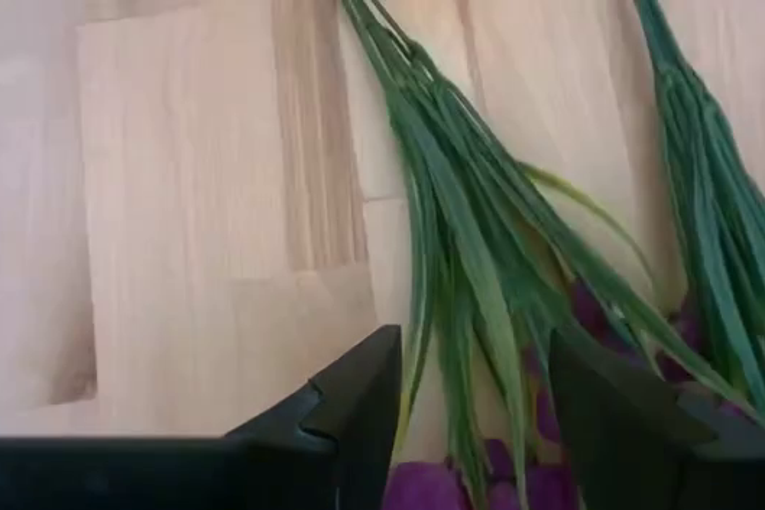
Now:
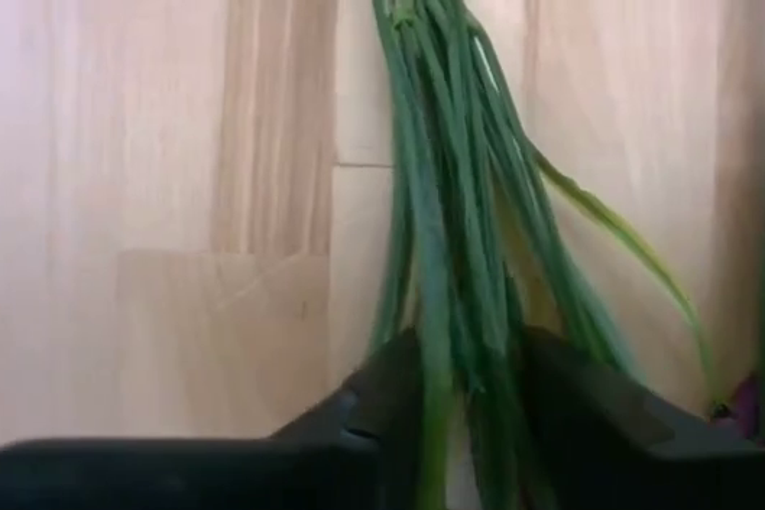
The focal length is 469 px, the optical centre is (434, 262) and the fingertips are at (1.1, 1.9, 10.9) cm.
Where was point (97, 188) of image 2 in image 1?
[213, 243]
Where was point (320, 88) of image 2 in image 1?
[345, 152]
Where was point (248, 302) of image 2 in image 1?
[319, 301]
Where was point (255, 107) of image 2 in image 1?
[305, 172]
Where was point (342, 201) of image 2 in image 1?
[371, 224]
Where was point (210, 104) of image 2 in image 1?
[277, 175]
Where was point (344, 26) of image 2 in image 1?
[354, 105]
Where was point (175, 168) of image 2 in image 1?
[260, 221]
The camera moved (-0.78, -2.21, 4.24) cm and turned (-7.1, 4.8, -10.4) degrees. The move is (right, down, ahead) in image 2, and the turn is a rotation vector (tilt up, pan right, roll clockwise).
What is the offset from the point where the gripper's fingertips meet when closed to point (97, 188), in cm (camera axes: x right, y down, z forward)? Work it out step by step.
Match in image 1: (213, 243)
Lens distortion: small
With the camera's turn undone = (213, 243) rotated by (7.1, -4.8, 10.4) degrees = (171, 136)
Disparity in x = 171 - 97 = 74 px
Pixels from centre = 171 - 434 = -263 px
Depth = (focal length * move right - pixels from centre * move ahead) / disparity = (469 * (-0.78) - (-263) * 4.24) / 74 = (-365.82 - (-1115.12)) / 74 = 749.3 / 74 = 10.1 cm
Right of the camera = (x - centre x) * depth / focal length = (97 - 434) * 10.1 / 469 = -7.3 cm
Down from the camera = (y - centre y) * depth / focal length = (188 - 262) * 10.1 / 469 = -1.6 cm
From the fingertips = (right, down, depth) - fingertips = (-7.3, -1.6, 10.1) - (1.1, 1.9, 10.9) = (-8.4, -3.5, -0.8) cm
Would the fingertips close on that exact spot? no
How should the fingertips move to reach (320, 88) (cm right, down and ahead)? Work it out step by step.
Match in image 1: (345, 152)
Lens distortion: small
With the camera's turn undone = (345, 152) rotated by (7.1, -4.8, 10.4) degrees = (327, 67)
Disparity in y = 67 - 88 = -21 px
Pixels from centre = 67 - 262 = -195 px
Depth = (focal length * move down - pixels from centre * move ahead) / disparity = (469 * (-2.21) - (-195) * 4.24) / (-21) = (-1036.49 - (-826.8)) / (-21) = -209.69 / (-21) = 10.0 cm
Right of the camera = (x - centre x) * depth / focal length = (320 - 434) * 10.0 / 469 = -2.4 cm
Down from the camera = (y - centre y) * depth / focal length = (88 - 262) * 10.0 / 469 = -3.7 cm
From the fingertips = (right, down, depth) - fingertips = (-2.4, -3.7, 10.0) - (1.1, 1.9, 10.9) = (-3.5, -5.6, -0.9) cm
Would the fingertips close on that exact spot? no
